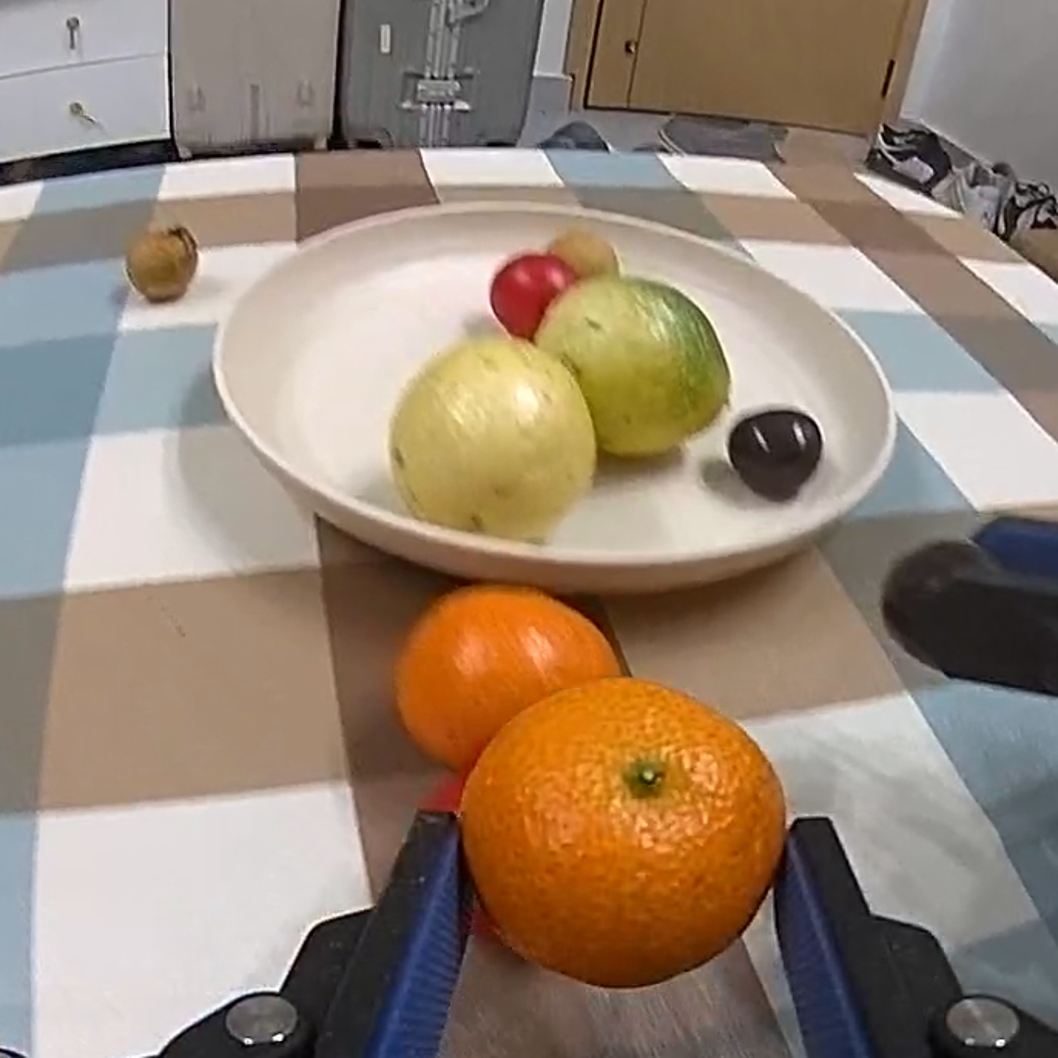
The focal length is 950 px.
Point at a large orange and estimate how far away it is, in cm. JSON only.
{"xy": [617, 821], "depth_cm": 10.6}
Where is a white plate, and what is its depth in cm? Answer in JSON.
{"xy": [326, 340], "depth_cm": 28.6}
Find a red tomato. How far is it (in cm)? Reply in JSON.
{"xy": [532, 278], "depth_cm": 29.1}
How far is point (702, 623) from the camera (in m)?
0.230
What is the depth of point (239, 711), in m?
0.188
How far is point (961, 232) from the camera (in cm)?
49.1
